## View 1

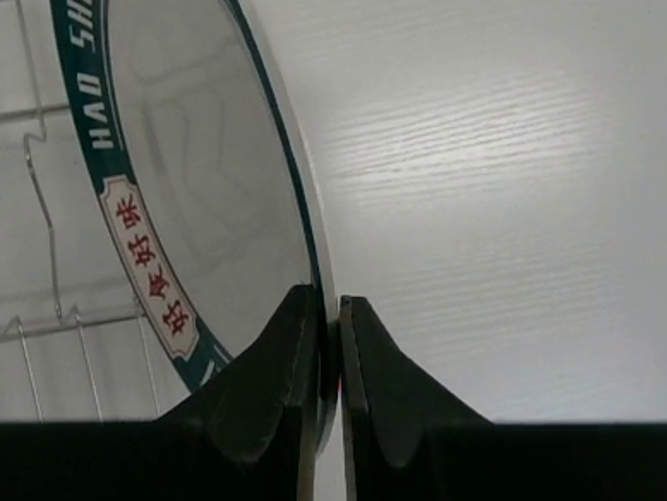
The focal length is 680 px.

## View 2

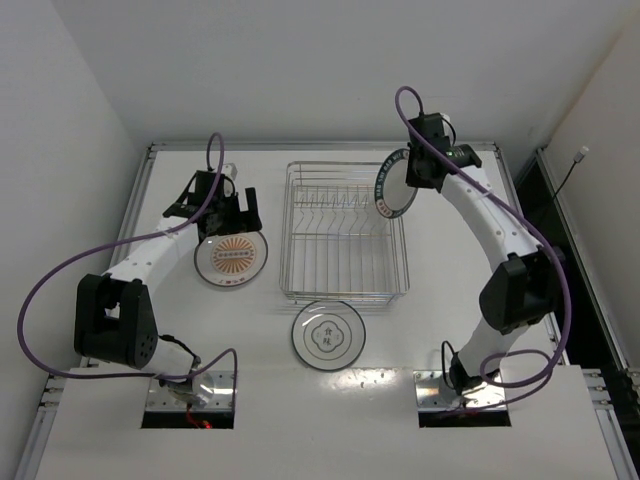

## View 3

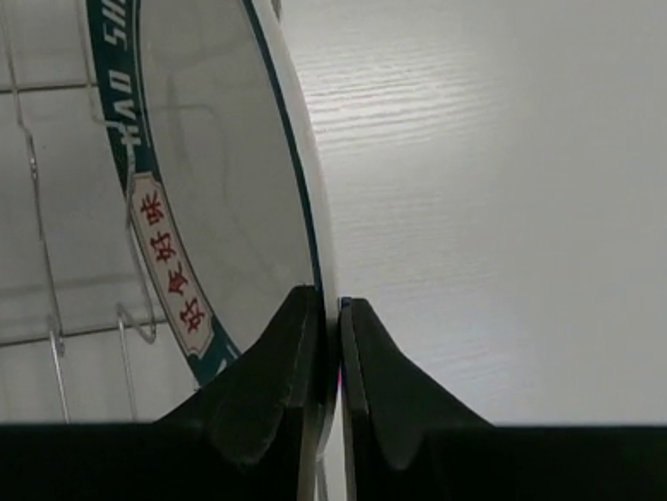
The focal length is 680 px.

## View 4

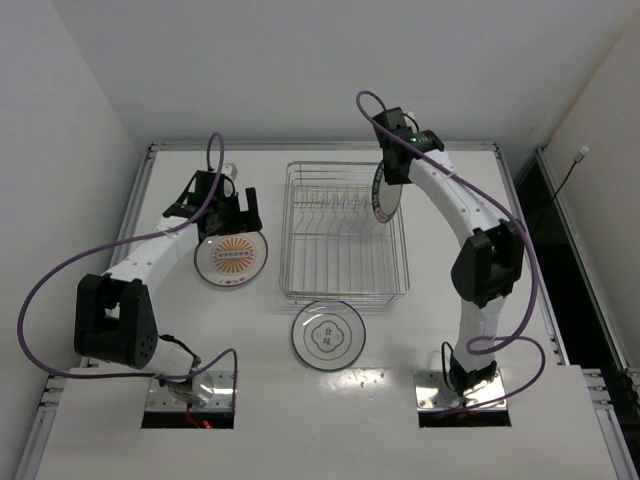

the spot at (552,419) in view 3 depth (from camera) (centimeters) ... 40.3
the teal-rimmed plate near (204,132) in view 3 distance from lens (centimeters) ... 19.9
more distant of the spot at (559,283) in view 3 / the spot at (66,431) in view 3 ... spot at (559,283) in view 3
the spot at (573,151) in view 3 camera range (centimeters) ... 36.8
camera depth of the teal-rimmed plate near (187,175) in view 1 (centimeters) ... 21.1
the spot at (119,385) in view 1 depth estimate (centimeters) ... 37.1
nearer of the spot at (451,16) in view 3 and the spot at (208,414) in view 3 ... spot at (208,414) in view 3
